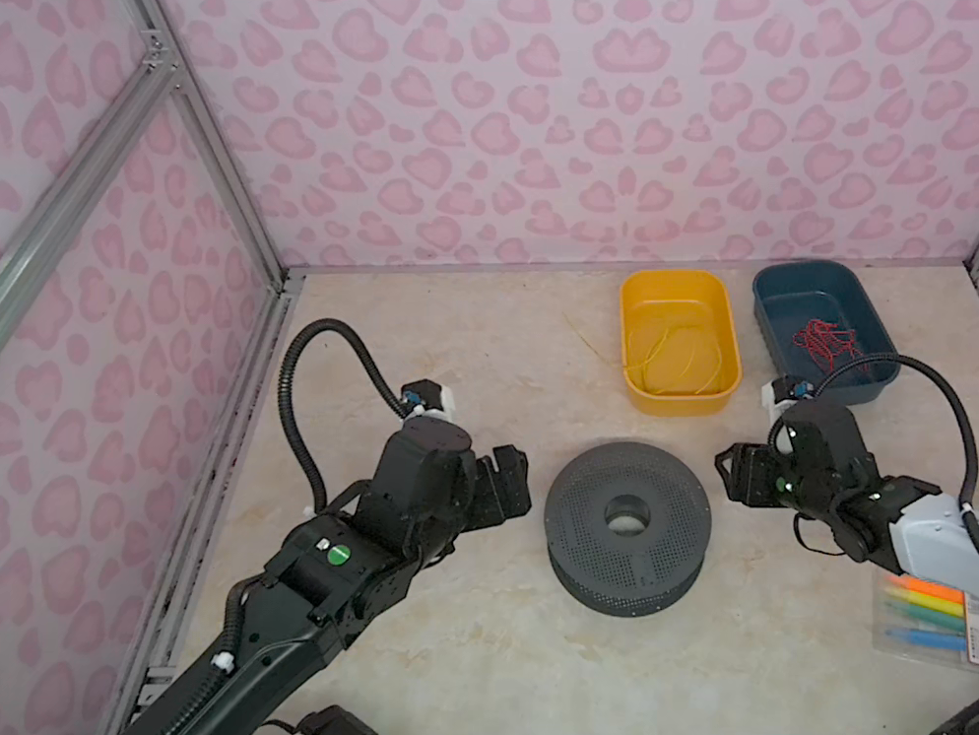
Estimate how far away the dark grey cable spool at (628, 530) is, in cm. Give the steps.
True size ≈ 19.5 cm
Edges: (546, 530), (711, 530)
Apparent size = 711 - 546 = 165 px
Focal length ≈ 740 px
Distance = focal length × true size / apparent size = 740 × 19.5 / 165 = 87.5 cm
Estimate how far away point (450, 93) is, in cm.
102.5
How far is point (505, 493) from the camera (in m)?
0.695
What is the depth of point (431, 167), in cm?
111.5
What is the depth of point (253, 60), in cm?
98.1
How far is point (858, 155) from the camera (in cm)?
110.7
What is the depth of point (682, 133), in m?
1.083
